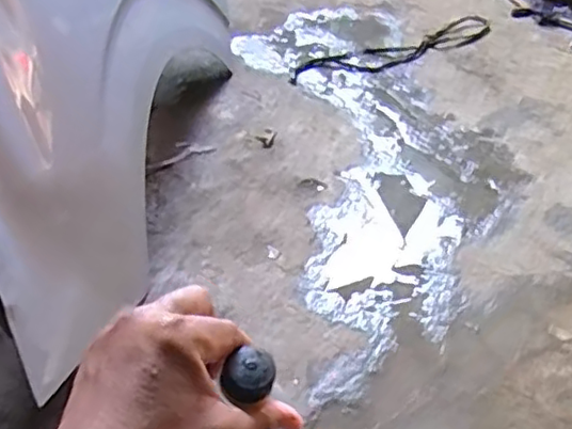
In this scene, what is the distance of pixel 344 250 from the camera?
115.5cm

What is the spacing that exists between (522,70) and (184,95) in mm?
831

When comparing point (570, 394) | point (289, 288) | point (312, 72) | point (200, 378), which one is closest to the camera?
point (200, 378)

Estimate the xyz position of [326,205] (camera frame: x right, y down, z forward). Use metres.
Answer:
(0.074, -0.017, 1.243)

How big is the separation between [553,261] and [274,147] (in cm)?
57.6

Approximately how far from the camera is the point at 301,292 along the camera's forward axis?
3.553ft

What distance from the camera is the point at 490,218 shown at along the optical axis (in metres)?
1.238

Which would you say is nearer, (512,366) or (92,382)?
(92,382)

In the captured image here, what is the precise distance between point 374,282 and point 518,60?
35.47 inches

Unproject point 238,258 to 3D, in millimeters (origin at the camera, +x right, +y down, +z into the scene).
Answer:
(-81, 75, 1140)

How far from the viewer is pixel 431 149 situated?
1.399 metres

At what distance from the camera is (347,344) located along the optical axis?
100.7 centimetres

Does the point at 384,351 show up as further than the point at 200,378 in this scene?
Yes

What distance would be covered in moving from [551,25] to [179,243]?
132.3 cm

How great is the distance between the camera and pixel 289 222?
121.4 centimetres

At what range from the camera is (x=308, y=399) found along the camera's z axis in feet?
3.071

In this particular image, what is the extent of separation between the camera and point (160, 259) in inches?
44.81

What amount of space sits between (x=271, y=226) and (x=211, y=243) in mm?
115

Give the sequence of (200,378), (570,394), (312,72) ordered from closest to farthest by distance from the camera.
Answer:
(200,378)
(570,394)
(312,72)

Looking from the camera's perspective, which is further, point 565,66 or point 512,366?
point 565,66

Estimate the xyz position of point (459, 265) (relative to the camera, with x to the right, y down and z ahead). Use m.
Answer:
(0.293, 0.086, 1.141)

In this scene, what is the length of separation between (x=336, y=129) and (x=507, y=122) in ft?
1.257

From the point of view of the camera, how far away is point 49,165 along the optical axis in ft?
3.006
